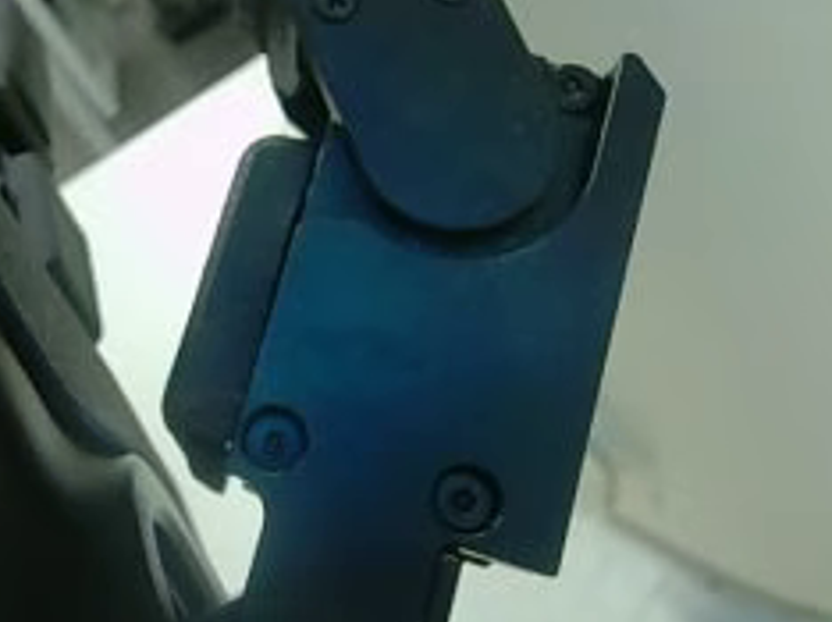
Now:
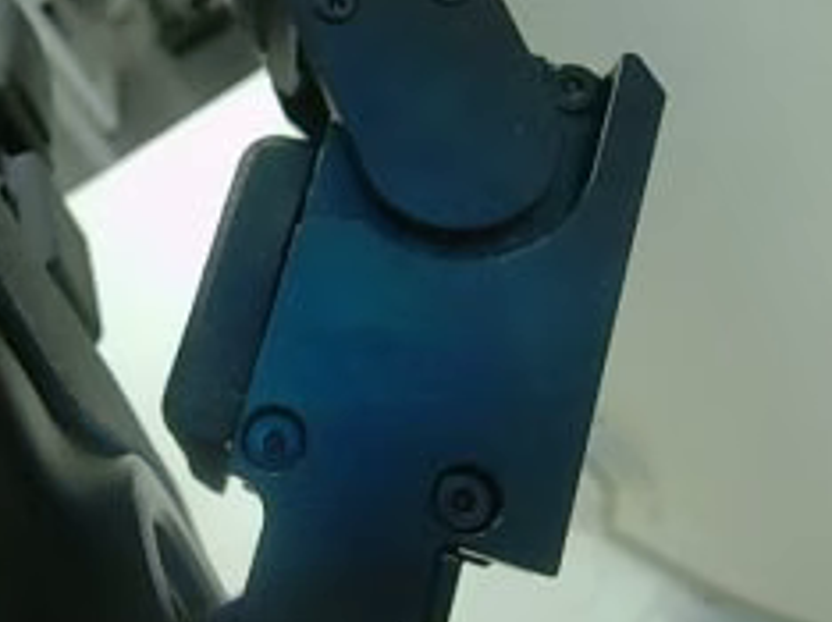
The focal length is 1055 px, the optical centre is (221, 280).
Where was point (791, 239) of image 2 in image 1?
[797, 219]
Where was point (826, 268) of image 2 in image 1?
out of view
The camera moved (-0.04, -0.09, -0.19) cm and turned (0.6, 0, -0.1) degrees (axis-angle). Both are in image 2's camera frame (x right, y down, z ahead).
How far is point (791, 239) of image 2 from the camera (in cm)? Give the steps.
Match in image 1: (797, 219)
Lens distortion: small
Corrected for the turn = (797, 219) rotated by (-0.6, 0, 0.1) degrees = (797, 231)
Disparity in y = 231 − 239 = -8 px, too small to triangulate
Depth by eye ≈ 12.7 cm
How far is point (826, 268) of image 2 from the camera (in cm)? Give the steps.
Match in image 1: out of view, so can't triangulate
Depth by eye ≈ 12.9 cm
